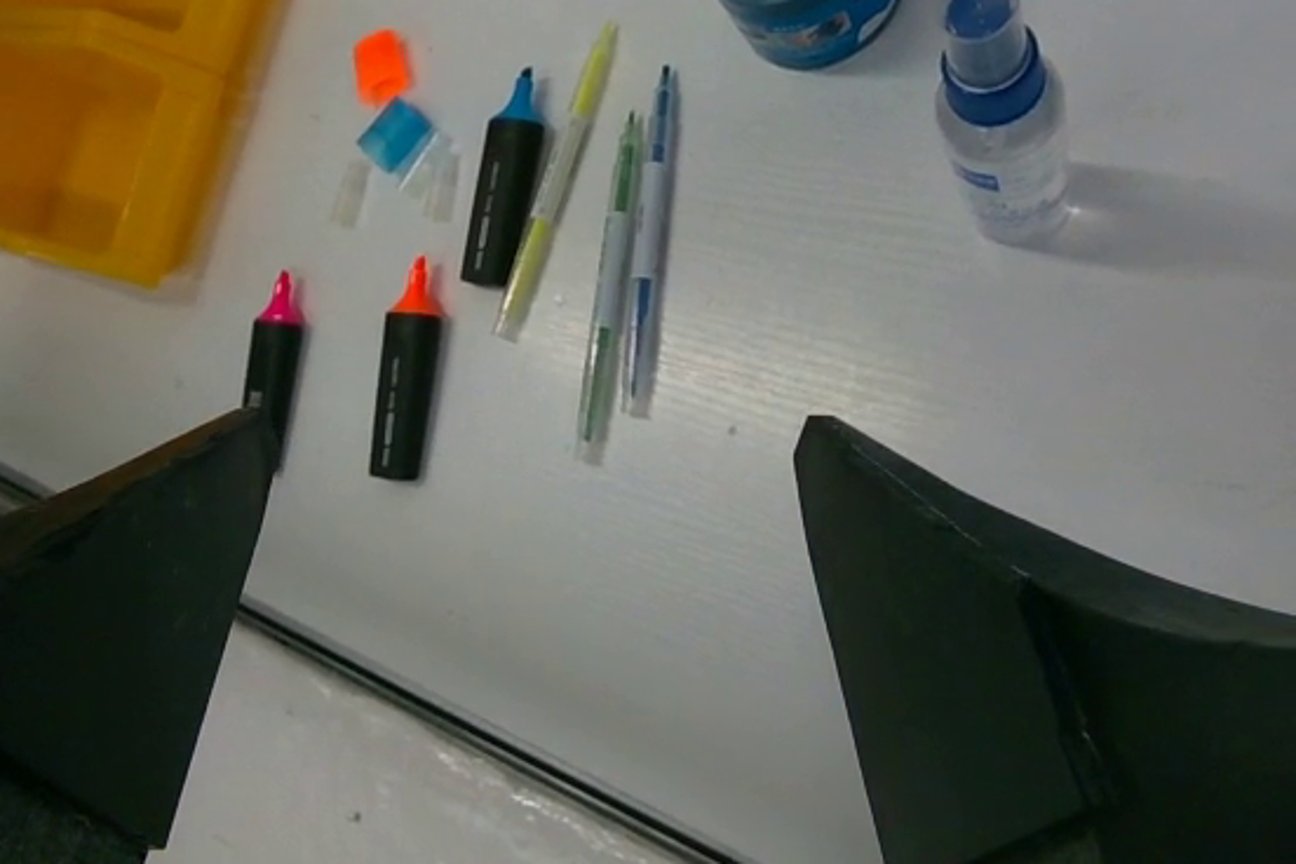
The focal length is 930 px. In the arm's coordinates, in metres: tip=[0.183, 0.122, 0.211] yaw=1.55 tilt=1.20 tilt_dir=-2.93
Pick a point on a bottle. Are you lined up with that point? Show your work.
Bottle: at (1001, 88)
Where the gripper would land if it went straight down: (843, 503)
Offset right in the image ≈ 0.070 m
Offset up in the image ≈ 0.088 m
Image right, in the arm's axes = (cos(yaw), sin(yaw)) = (cos(1.55), sin(1.55)) = (0.021, 1.000)
Image up, in the arm's axes = (-sin(yaw), cos(yaw)) = (-1.000, 0.021)
Move = offset right × image right + offset up × image up = 0.070 × (0.021, 1.000) + 0.088 × (-1.000, 0.021) = (-0.087, 0.072) m
Goal = tip + move = (0.183, 0.122) + (-0.087, 0.072) = (0.096, 0.194) m
Length of the move = √((-0.087)² + 0.072²) = 0.113 m
Lined up (within 0.02 m)? 0.113 ≥ 0.02, so no
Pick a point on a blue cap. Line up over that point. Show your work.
Blue cap: at (400, 132)
Where the gripper would land if it went straight down: (843, 503)
Offset right in the image ≈ -0.194 m
Offset up in the image ≈ 0.178 m
Image right, in the arm's axes = (cos(yaw), sin(yaw)) = (cos(1.55), sin(1.55)) = (0.021, 1.000)
Image up, in the arm's axes = (-sin(yaw), cos(yaw)) = (-1.000, 0.021)
Move = offset right × image right + offset up × image up = -0.194 × (0.021, 1.000) + 0.178 × (-1.000, 0.021) = (-0.182, -0.190) m
Goal = tip + move = (0.183, 0.122) + (-0.182, -0.190) = (0.001, -0.068) m
Length of the move = √((-0.182)² + (-0.190)²) = 0.263 m
Lined up to begin with (within 0.02 m)? 0.263 ≥ 0.02, so no
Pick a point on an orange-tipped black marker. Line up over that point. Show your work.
Orange-tipped black marker: at (412, 327)
Where the gripper would land if it went straight down: (843, 503)
Offset right in the image ≈ -0.176 m
Offset up in the image ≈ 0.078 m
Image right, in the arm's axes = (cos(yaw), sin(yaw)) = (cos(1.55), sin(1.55)) = (0.021, 1.000)
Image up, in the arm's axes = (-sin(yaw), cos(yaw)) = (-1.000, 0.021)
Move = offset right × image right + offset up × image up = -0.176 × (0.021, 1.000) + 0.078 × (-1.000, 0.021) = (-0.082, -0.174) m
Goal = tip + move = (0.183, 0.122) + (-0.082, -0.174) = (0.101, -0.052) m
Length of the move = √((-0.082)² + (-0.174)²) = 0.192 m
Lined up to begin with (within 0.02 m)? 0.192 ≥ 0.02, so no
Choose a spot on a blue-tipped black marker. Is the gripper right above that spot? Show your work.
Blue-tipped black marker: at (515, 135)
Where the gripper would land if it went straight down: (843, 503)
Offset right in the image ≈ -0.124 m
Offset up in the image ≈ 0.158 m
Image right, in the arm's axes = (cos(yaw), sin(yaw)) = (cos(1.55), sin(1.55)) = (0.021, 1.000)
Image up, in the arm's axes = (-sin(yaw), cos(yaw)) = (-1.000, 0.021)
Move = offset right × image right + offset up × image up = -0.124 × (0.021, 1.000) + 0.158 × (-1.000, 0.021) = (-0.161, -0.121) m
Goal = tip + move = (0.183, 0.122) + (-0.161, -0.121) = (0.022, 0.001) m
Length of the move = √((-0.161)² + (-0.121)²) = 0.201 m
Lined up (within 0.02 m)? 0.201 ≥ 0.02, so no
